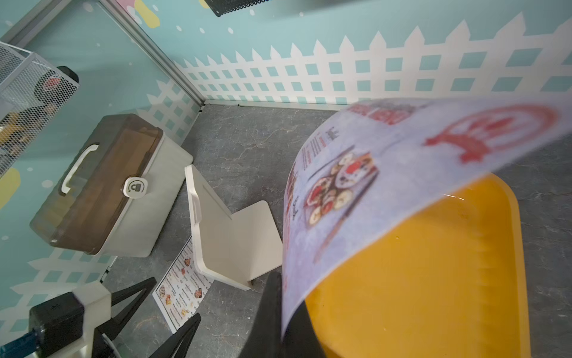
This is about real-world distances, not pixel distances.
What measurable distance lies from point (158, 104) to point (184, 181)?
0.992 ft

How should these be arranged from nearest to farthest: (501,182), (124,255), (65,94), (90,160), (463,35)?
(501,182) → (463,35) → (65,94) → (90,160) → (124,255)

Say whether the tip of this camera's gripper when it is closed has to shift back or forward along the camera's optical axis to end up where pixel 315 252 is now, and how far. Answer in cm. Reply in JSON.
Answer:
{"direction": "back", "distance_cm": 2.7}

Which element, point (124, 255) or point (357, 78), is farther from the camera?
point (124, 255)

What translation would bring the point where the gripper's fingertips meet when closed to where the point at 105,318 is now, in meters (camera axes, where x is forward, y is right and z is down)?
(0.102, -0.174, 0.082)

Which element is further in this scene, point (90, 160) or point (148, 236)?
point (148, 236)

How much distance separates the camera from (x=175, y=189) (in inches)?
24.41

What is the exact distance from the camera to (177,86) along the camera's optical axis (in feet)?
2.543

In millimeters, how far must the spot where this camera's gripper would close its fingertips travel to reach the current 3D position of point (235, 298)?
396

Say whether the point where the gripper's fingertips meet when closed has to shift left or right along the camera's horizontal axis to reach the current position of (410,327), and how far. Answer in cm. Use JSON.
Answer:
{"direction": "right", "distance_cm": 19.5}

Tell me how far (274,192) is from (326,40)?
33.8cm

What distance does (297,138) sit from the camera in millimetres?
542

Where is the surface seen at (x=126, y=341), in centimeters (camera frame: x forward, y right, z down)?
(48.8, -37.7, 38.2)

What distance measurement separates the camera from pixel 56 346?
16.7 centimetres

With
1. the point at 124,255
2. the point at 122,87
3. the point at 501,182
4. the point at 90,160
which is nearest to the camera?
the point at 501,182

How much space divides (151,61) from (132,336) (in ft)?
2.492

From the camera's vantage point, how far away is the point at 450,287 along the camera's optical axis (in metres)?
0.302

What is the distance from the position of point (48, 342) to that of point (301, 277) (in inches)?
9.28

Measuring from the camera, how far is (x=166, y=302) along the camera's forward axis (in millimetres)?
489

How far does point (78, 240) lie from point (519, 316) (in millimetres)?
734

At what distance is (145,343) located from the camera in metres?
0.466

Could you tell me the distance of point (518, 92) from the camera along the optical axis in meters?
0.366

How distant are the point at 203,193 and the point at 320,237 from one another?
0.300 metres

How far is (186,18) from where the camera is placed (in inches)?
20.60

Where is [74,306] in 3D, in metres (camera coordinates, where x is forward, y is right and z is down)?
(0.175, -0.181, 0.109)

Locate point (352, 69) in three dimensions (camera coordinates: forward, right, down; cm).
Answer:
(46.1, 16.4, -22.3)

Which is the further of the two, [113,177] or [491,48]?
[113,177]
